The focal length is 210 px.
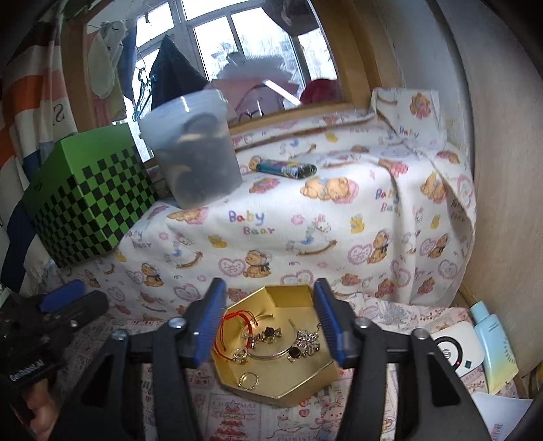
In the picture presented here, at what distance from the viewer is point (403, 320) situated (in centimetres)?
17.5

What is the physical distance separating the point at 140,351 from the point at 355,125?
12.32 inches

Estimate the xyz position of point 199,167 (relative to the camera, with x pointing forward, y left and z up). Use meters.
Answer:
(0.176, 0.065, 0.056)

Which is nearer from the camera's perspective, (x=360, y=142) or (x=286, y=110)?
(x=360, y=142)

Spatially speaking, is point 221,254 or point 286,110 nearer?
point 221,254

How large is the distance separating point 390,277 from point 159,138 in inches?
11.53

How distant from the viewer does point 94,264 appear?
21.1 cm

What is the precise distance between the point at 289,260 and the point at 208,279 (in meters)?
0.093

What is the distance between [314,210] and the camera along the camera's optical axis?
0.169 meters

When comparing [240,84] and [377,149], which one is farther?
[240,84]

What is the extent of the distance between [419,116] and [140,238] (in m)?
0.353

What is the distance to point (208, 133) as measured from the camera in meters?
0.167

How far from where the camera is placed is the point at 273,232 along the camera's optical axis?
0.180m

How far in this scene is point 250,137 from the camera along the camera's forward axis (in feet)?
0.822

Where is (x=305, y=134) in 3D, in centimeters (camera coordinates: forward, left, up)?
(24.8, -4.7, 12.2)

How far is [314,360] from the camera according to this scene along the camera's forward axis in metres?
0.162

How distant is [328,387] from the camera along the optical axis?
135 mm

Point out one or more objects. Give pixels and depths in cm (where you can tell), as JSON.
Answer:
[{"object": "green checkered box", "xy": [88, 200]}, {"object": "translucent plastic tub", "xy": [193, 149], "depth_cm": 16.7}, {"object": "teddy-bear-print cloth", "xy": [305, 217], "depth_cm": 17.2}]
